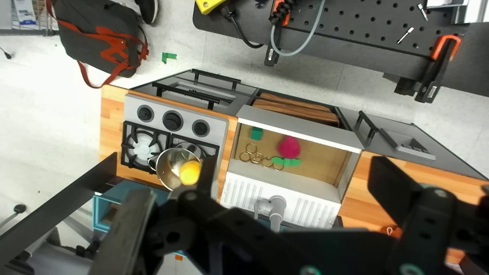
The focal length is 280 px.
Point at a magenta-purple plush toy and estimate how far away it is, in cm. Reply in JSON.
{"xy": [289, 148], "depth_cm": 83.3}
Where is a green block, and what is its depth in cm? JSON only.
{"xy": [257, 131], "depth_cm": 83.2}
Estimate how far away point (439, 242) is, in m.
0.082
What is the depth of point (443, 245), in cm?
8.2
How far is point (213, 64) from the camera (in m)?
1.338
